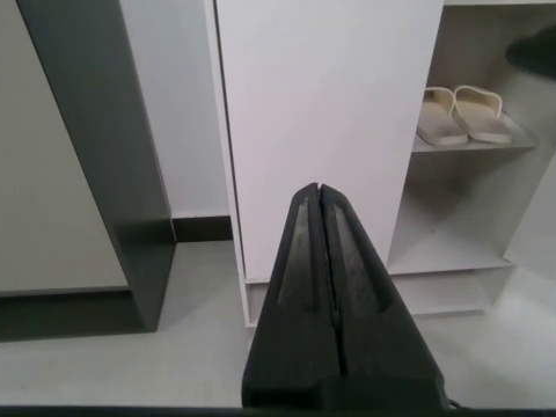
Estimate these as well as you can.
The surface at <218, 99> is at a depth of 44.8 cm.
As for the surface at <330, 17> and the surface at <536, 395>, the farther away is the surface at <536, 395>.
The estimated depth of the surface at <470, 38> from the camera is 68.2 cm.
